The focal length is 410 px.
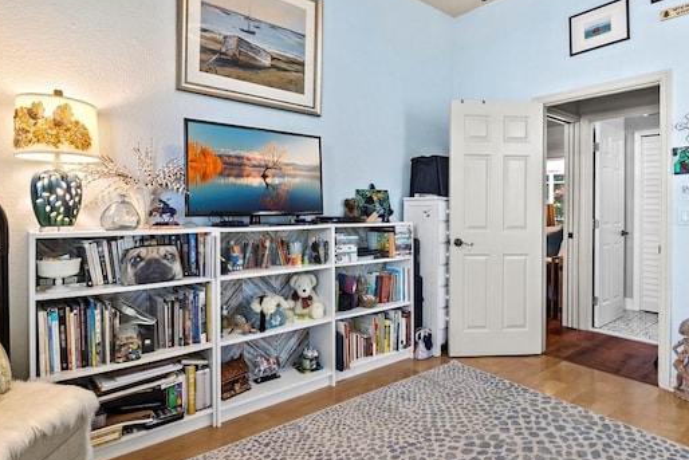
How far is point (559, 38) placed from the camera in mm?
3396

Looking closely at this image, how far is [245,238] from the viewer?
2.63m

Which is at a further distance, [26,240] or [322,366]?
[322,366]

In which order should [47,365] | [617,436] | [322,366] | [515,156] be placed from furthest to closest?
[515,156] → [322,366] → [617,436] → [47,365]

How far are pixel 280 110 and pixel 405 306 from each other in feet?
5.86

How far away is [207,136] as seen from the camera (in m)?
2.40

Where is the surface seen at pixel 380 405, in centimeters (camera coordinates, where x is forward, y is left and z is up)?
(244, -21, -105)

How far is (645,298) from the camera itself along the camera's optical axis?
15.7 feet

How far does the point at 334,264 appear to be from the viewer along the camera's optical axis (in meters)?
2.74

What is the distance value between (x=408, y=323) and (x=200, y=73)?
7.74 ft

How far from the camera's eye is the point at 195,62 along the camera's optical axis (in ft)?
7.91

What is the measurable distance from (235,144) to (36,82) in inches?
40.8

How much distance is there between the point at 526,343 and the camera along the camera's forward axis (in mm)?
3403

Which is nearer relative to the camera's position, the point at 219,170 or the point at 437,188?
the point at 219,170

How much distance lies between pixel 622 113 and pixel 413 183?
6.88 feet

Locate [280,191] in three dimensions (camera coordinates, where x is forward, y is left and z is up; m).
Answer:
(2.73, 0.44, 0.26)

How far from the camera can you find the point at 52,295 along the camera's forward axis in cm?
167

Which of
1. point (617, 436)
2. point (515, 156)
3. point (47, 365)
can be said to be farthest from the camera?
point (515, 156)

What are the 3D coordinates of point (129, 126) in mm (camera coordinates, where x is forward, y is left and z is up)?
(2183, 1194, 571)

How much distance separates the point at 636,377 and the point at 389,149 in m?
2.48

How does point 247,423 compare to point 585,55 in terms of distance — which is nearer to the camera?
point 247,423

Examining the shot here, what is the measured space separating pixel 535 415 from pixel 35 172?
9.69 ft

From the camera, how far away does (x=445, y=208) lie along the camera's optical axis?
133 inches
